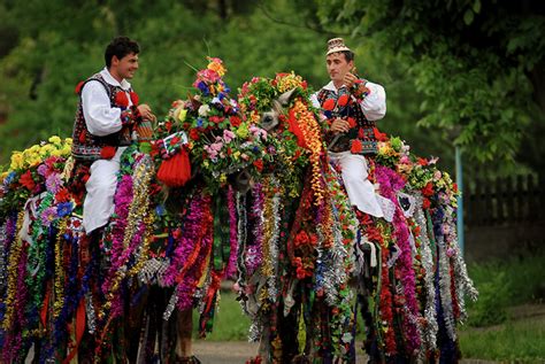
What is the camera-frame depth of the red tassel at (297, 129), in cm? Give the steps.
Edges: (289, 111), (305, 148)
Real size parallel to the image plane ≈ 31.7 cm
Size in pixels = sqrt((305 - 289)^2 + (148 - 111)^2) = 40 px
Focal length ≈ 2410 px
Depth = focal length * real size / size in pixels = 2410 * 31.7 / 40 = 1909.9 cm
